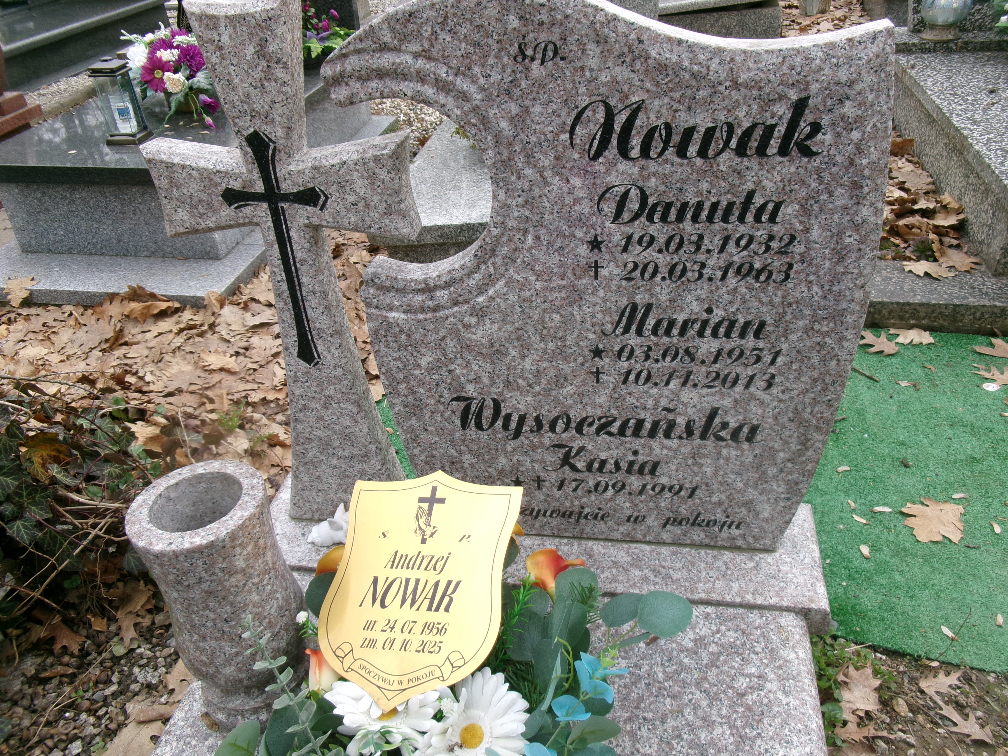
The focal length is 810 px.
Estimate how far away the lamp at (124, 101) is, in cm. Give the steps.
Endpoints: (101, 59), (131, 145)
True size: about 30.9 cm
Size in the image = sqrt((131 - 101)^2 + (145 - 59)^2) = 91 px
Distance from the camera = focal length * true size / size in the image = 810 * 30.9 / 91 = 275.0 cm
